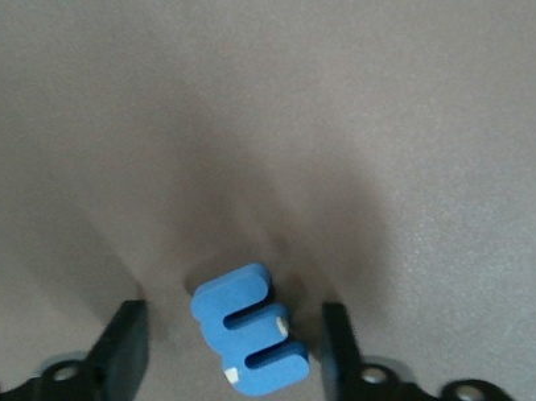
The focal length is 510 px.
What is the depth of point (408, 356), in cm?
15.1
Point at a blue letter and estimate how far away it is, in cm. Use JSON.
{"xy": [251, 333], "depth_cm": 14.8}
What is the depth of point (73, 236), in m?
0.15
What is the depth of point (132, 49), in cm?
14.2
